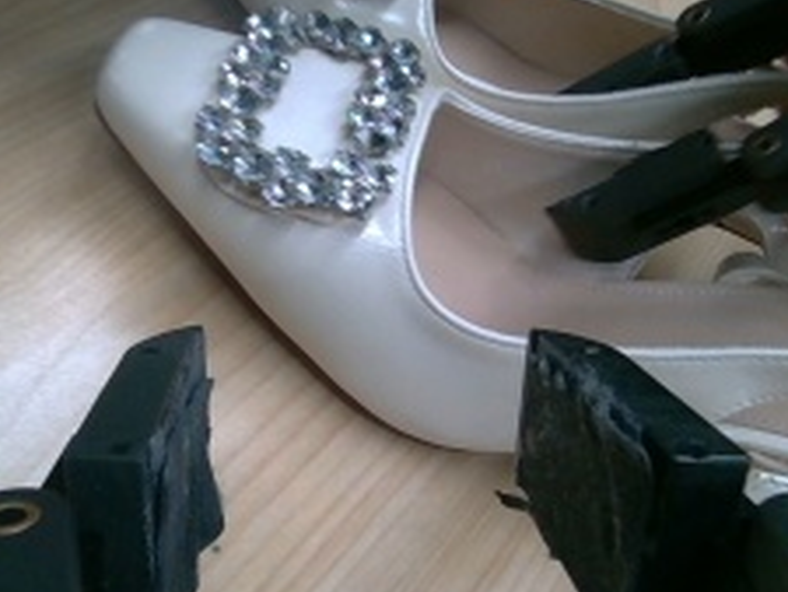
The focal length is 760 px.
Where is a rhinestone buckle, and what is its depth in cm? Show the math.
Location: (260, 173)
Edge pixels: (217, 85), (401, 144)
Apparent size = sqrt((401 - 217)^2 + (144 - 85)^2) = 193 px
True size: about 4.0 cm
Distance = focal length * true size / apparent size = 760 * 4.0 / 193 = 15.8 cm
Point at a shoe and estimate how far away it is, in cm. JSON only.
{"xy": [390, 246], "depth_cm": 15.5}
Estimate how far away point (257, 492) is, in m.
0.165
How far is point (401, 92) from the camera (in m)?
0.164
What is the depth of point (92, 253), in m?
0.171
